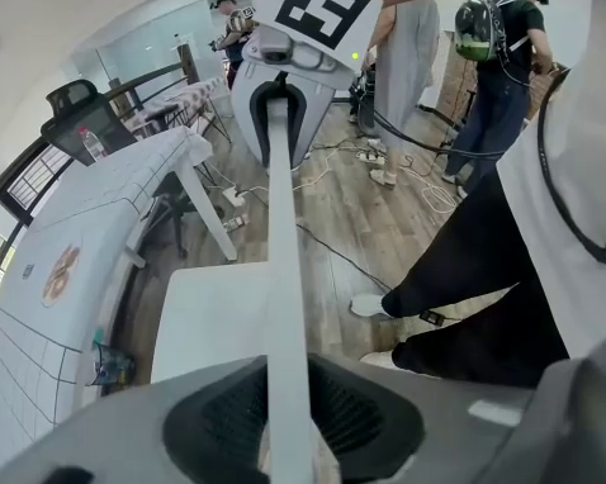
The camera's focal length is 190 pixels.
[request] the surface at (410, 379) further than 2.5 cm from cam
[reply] yes
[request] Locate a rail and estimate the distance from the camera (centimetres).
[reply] (282, 260), 12 cm
